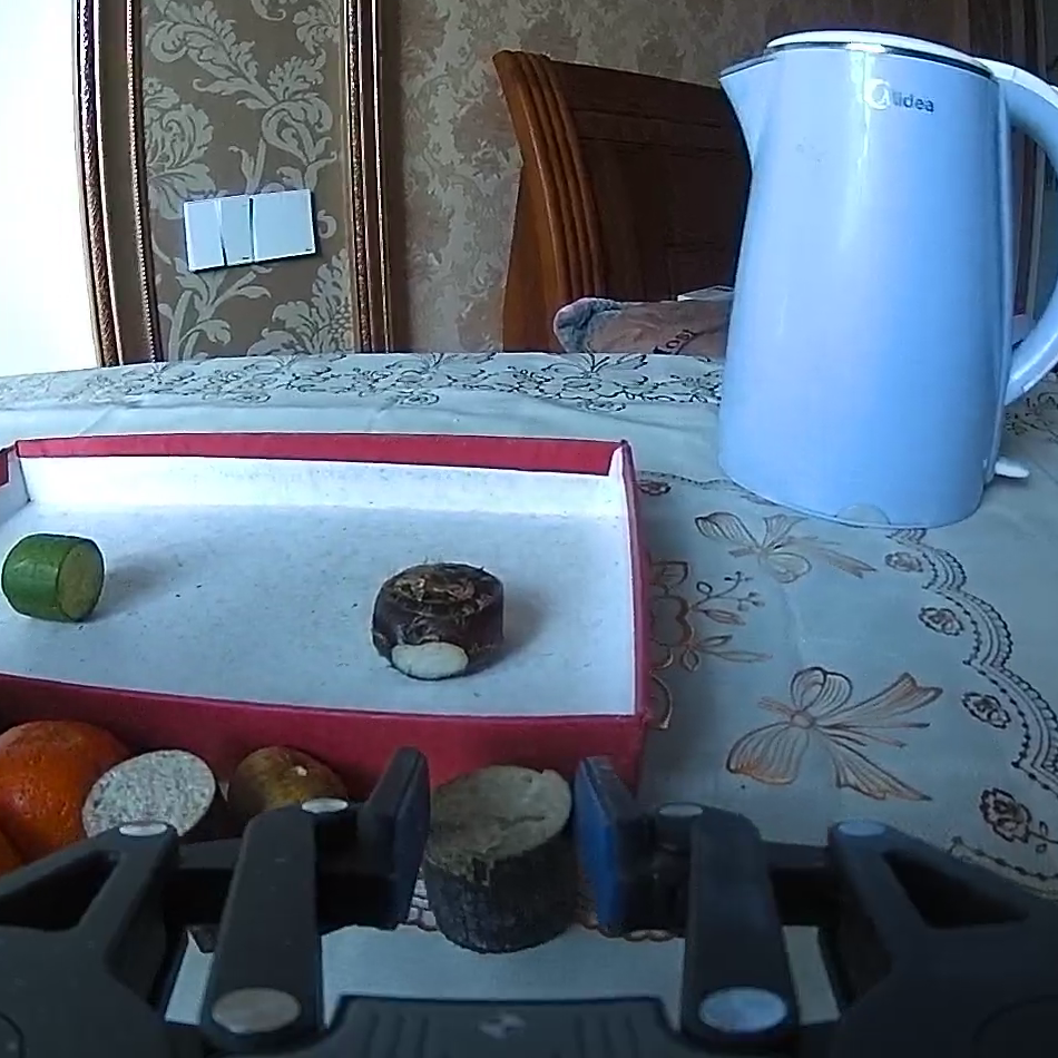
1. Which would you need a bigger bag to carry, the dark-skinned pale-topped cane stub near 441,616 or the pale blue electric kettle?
The pale blue electric kettle.
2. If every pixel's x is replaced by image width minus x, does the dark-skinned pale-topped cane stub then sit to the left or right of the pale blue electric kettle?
Right.
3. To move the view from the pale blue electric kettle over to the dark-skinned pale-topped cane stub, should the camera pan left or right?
Left.
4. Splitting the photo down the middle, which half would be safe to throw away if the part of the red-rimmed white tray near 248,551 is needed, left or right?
Right.
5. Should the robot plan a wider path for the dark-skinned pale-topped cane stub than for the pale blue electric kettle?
No.
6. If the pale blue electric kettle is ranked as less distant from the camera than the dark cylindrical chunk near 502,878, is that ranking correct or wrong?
Wrong.
